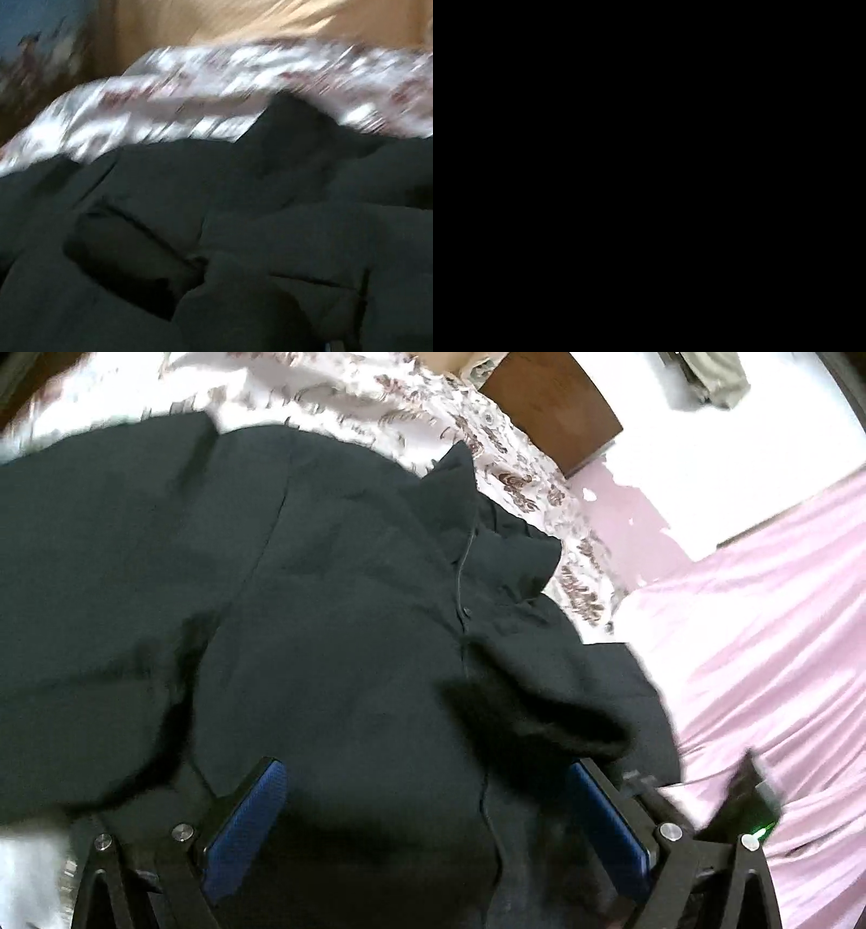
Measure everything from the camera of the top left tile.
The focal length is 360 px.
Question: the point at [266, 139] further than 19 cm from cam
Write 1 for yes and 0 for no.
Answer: 1

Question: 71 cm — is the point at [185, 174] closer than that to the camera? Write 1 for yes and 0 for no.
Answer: 1

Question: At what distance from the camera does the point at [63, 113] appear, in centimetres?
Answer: The point at [63, 113] sits about 54.1 cm away.

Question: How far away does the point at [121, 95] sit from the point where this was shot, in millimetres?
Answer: About 524 mm.

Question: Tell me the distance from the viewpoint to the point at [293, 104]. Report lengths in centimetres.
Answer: Depth: 35.9 cm.

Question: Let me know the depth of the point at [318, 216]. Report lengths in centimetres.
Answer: I'd estimate 17.5 cm.

